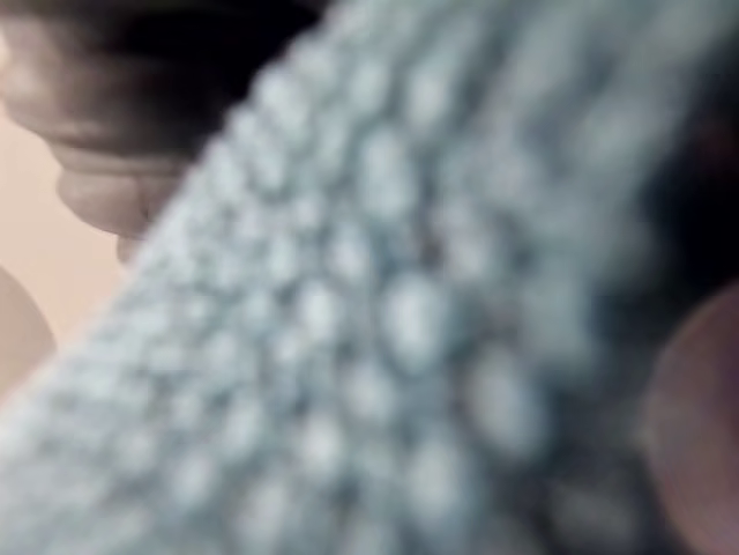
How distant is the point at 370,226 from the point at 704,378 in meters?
0.020

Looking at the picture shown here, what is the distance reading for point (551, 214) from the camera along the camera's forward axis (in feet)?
0.066

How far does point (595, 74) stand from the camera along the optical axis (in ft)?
0.065

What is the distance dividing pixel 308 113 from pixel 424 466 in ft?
0.086

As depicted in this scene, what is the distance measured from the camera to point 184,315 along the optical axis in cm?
2.9

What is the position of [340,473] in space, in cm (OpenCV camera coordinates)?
(-0.1, 1.1, 2.1)

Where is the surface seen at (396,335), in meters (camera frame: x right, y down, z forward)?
(0.002, 0.003, 0.022)

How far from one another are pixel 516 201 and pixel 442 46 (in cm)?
1.2

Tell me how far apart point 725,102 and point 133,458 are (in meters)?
0.041

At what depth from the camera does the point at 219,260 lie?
0.029 metres

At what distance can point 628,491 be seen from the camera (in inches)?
0.69

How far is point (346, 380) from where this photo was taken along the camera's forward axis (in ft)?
0.075

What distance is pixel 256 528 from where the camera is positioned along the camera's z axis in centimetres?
2.1

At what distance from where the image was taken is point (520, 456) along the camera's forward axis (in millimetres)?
18

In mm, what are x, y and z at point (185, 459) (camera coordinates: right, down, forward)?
(-12, 12, 24)

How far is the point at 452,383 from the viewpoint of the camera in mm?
21

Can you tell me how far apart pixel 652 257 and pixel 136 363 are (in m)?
0.037

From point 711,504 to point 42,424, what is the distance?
0.048 m
